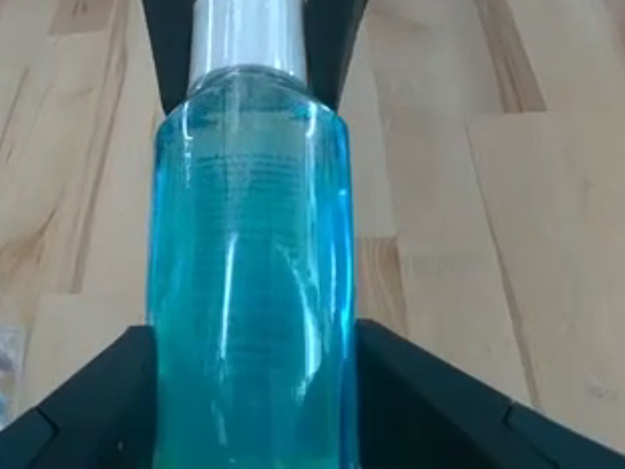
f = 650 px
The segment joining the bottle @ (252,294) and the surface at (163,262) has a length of 17 mm.
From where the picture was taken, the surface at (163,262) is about 104 mm away.
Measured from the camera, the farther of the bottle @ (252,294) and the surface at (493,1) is the surface at (493,1).
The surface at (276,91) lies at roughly 110 mm from the camera.
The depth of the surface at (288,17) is 119 mm.
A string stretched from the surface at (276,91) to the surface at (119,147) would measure 284 mm.
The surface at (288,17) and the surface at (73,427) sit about 83 mm from each other.
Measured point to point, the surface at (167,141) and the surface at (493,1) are 376 mm apart.
